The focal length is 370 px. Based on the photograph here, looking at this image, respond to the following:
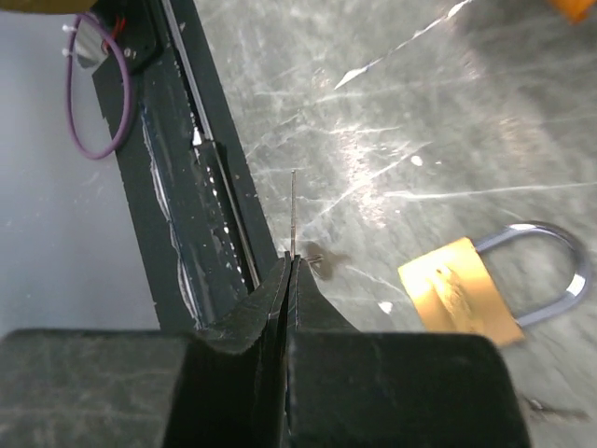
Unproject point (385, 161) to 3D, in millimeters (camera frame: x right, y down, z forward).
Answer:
(59, -44, 270)

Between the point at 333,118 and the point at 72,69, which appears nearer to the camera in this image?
the point at 333,118

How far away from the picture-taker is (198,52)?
1.218ft

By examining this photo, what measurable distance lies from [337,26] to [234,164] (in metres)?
0.15

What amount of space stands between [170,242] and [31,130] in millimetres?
328

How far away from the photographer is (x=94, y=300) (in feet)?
1.39

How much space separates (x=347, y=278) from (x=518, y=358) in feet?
0.40

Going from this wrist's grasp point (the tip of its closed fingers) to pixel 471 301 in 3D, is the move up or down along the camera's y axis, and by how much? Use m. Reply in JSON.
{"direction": "down", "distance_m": 0.030}

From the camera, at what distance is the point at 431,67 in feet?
0.84

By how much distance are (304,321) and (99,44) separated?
0.49 meters

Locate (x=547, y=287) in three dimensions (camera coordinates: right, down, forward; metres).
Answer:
(0.145, 0.039, 0.218)

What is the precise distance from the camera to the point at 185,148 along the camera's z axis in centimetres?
36.7

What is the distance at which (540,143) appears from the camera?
223 millimetres

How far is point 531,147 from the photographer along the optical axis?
0.23 m

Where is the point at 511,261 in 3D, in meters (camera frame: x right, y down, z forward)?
(0.129, 0.025, 0.227)

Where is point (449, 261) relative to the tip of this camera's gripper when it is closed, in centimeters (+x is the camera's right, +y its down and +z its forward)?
(9.6, 0.7, 8.2)

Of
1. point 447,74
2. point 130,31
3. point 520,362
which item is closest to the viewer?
point 520,362

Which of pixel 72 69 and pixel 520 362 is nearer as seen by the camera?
pixel 520 362

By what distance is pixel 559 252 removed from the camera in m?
0.22

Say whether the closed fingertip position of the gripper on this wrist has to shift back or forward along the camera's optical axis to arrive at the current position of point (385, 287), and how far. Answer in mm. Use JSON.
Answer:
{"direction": "forward", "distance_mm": 116}

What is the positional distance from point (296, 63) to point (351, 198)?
0.419 ft

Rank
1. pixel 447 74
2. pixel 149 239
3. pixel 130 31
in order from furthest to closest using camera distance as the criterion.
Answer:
pixel 130 31
pixel 149 239
pixel 447 74

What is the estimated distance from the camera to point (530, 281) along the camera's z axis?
0.729ft

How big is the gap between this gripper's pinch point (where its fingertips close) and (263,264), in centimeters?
17.8

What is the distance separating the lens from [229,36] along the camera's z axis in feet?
1.14

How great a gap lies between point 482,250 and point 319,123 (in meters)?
0.15

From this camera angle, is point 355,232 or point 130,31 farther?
point 130,31
